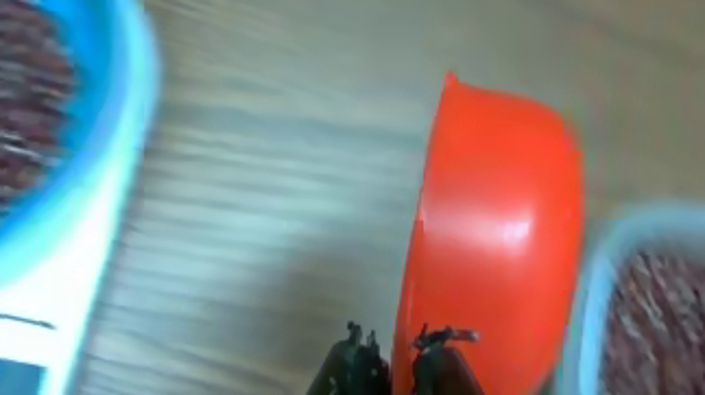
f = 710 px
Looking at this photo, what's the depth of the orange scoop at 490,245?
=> 114 mm
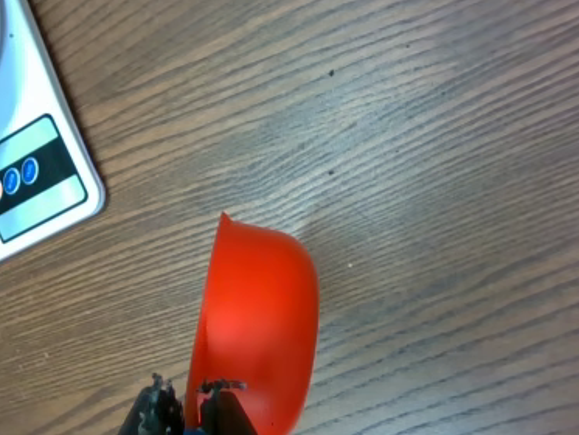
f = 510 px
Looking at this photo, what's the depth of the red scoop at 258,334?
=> 122 mm
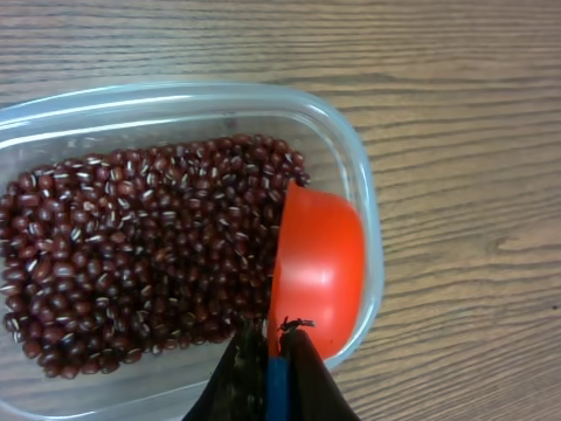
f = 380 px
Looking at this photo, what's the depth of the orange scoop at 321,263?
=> 115 mm
